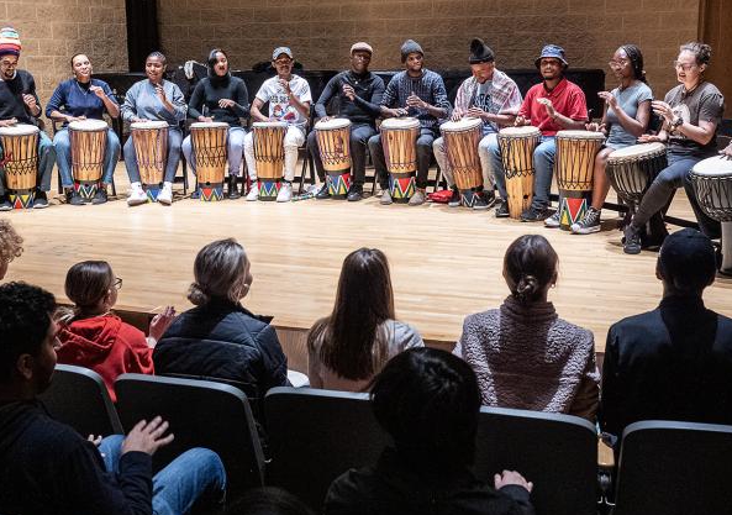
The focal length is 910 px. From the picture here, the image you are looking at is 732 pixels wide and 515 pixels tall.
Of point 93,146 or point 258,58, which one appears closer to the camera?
point 93,146

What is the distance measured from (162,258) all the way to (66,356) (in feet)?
7.58

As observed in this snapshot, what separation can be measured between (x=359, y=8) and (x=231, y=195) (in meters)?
3.43

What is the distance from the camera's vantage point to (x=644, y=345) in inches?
94.9

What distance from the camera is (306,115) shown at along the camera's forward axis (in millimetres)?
7353

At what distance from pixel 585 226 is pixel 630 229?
60cm

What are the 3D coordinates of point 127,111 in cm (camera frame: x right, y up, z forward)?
(-197, 120, 746)

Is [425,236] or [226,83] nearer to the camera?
[425,236]

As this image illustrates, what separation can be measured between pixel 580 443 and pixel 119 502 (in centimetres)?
93

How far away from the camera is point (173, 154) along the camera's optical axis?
7.26 m

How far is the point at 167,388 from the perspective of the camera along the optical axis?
2203 millimetres

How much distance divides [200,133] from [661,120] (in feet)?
10.9

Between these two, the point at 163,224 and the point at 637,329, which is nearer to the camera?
the point at 637,329

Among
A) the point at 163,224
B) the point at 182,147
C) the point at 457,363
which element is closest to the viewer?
the point at 457,363

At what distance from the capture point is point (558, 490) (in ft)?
6.48

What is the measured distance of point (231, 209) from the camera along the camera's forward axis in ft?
22.1

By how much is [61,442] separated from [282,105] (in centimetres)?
588

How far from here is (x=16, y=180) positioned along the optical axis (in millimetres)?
6791

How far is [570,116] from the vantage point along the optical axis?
6.24 metres

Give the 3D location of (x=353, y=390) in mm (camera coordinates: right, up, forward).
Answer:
(-35, -372, 2569)

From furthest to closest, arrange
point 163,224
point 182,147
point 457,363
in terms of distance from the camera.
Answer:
point 182,147 > point 163,224 > point 457,363

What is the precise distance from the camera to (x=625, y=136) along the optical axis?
569 centimetres

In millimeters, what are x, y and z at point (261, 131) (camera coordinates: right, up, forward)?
(-795, 954, 6879)
